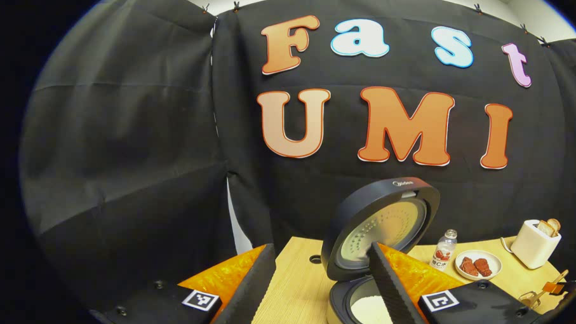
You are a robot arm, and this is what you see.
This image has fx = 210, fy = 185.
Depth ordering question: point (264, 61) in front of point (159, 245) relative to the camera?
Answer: no
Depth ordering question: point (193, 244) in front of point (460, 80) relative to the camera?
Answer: no
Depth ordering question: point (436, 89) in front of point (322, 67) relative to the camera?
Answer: yes
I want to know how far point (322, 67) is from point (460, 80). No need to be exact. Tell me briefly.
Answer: Around 0.55 metres, point to point.
